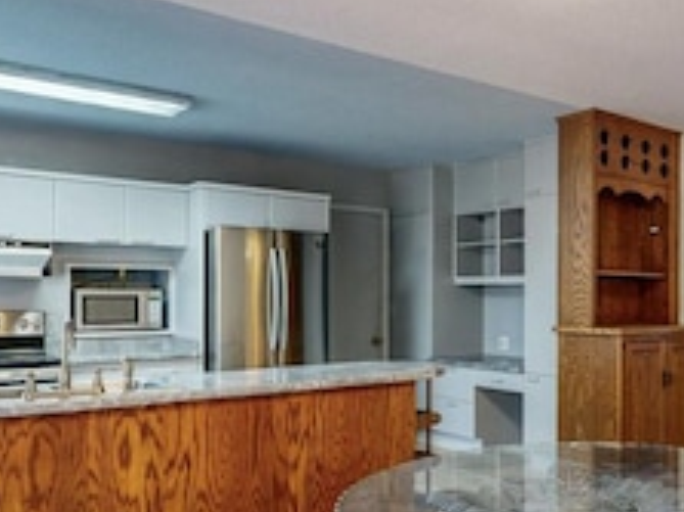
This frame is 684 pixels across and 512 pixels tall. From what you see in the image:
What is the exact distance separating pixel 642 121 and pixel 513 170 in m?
1.35

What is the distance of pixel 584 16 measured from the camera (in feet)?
9.97

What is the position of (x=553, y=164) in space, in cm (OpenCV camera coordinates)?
(145, -63, 534)

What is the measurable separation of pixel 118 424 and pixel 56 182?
2964mm

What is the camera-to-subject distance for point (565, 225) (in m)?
4.78

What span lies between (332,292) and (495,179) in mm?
1709

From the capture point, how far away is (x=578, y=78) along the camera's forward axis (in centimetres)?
391

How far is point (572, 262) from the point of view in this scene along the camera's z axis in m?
4.77

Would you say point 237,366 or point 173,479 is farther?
point 237,366

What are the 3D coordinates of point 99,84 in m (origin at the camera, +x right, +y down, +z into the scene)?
(-1.18, -0.89, 4.76)

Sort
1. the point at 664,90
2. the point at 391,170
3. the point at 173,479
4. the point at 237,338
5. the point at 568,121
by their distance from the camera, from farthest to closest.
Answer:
the point at 391,170, the point at 237,338, the point at 568,121, the point at 664,90, the point at 173,479

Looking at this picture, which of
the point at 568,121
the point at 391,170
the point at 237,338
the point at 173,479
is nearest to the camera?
the point at 173,479

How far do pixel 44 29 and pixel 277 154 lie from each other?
2.98 m

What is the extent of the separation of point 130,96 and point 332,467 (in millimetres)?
2438

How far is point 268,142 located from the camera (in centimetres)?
630

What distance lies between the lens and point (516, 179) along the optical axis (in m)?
5.99

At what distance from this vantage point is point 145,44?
158 inches

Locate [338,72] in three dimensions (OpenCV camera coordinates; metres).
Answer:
(0.03, -0.92, 4.21)

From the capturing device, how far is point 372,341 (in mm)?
7147

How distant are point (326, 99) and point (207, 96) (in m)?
0.66

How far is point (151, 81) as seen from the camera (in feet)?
15.4

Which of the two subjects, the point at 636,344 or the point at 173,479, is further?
the point at 636,344

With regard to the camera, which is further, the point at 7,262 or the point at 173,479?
the point at 7,262
